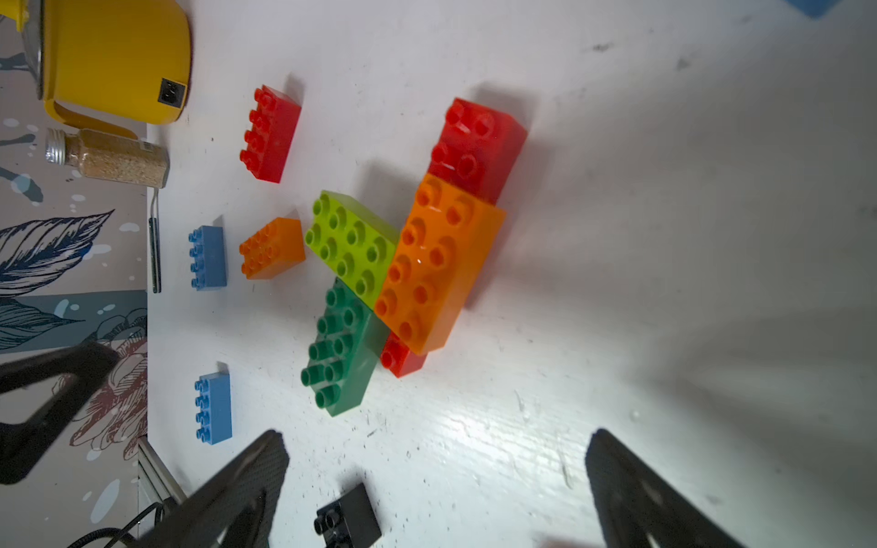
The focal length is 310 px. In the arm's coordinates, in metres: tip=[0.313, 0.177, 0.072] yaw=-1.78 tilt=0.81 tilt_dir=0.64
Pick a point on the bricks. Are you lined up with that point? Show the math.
Bricks: at (442, 257)
Going straight down, the gripper lands at: (517, 393)
Gap right in the image ≈ -0.013 m
Gap up in the image ≈ 0.057 m
Image right, in the arm's axes = (cos(yaw), sin(yaw)) = (cos(-1.78), sin(-1.78)) = (-0.208, -0.978)
Image up, in the arm's axes = (-sin(yaw), cos(yaw)) = (0.978, -0.208)
Move = gap right · image right + gap up · image up = -0.013 · (-0.208, -0.978) + 0.057 · (0.978, -0.208) = (0.058, 0.001) m
Target = tip + move = (0.313, 0.177) + (0.058, 0.001) = (0.371, 0.178) m
Length of the move = √(0.058² + 0.001²) = 0.058 m
Lined up (within 0.02 m)? 0.058 ≥ 0.02, so no
